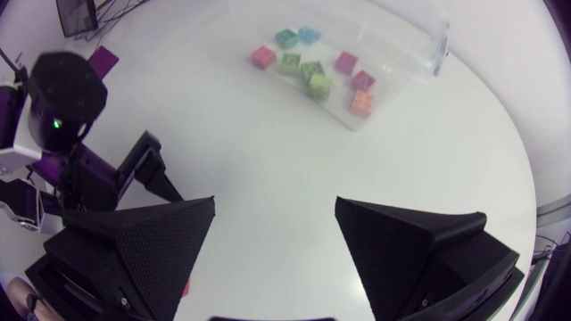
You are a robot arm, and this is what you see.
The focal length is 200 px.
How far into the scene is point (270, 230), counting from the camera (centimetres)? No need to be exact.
24 centimetres
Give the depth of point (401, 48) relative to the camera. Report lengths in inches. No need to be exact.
5 inches
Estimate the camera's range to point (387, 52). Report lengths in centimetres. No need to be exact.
13 centimetres
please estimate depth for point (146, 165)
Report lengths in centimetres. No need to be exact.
16 centimetres
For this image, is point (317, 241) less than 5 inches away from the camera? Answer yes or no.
no
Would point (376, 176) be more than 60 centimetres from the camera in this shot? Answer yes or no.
no
